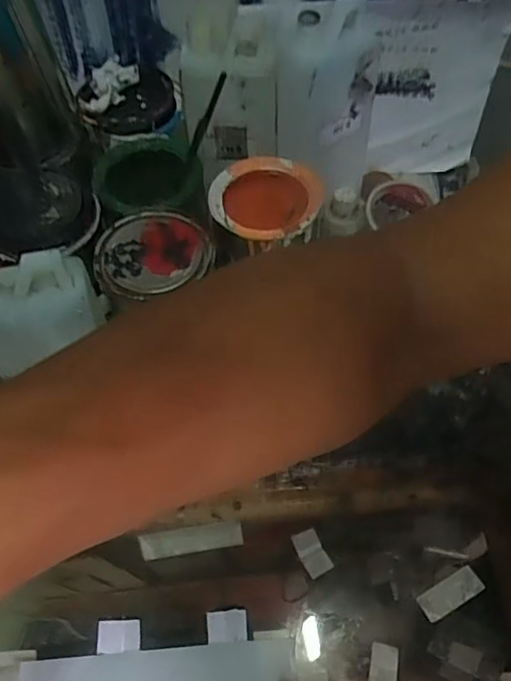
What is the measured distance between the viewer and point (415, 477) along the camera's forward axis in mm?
529

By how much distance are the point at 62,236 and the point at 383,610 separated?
462 millimetres

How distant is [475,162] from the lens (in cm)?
88.4

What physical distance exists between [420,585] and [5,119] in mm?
582

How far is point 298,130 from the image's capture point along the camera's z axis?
65.9cm

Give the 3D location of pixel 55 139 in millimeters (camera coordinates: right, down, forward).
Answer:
(-195, -182, 601)

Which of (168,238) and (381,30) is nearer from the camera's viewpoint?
(168,238)

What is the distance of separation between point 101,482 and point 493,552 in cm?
48.2

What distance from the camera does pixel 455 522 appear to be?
51.0 centimetres

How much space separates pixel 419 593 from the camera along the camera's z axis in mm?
468

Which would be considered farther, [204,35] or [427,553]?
[204,35]

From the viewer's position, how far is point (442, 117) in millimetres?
759

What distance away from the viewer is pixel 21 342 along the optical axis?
45.3cm

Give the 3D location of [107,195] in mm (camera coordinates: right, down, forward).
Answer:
(-145, -130, 593)

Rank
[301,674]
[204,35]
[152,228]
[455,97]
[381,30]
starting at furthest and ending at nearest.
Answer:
[455,97]
[381,30]
[204,35]
[152,228]
[301,674]

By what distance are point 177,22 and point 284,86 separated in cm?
13.2

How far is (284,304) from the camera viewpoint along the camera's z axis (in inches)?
7.52

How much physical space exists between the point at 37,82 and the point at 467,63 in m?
0.474

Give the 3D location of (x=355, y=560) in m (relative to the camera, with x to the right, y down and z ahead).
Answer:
(0.098, 0.217, 0.488)

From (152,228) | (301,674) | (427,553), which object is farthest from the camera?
(152,228)

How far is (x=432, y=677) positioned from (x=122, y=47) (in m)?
0.706

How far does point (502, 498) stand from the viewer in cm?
51.7
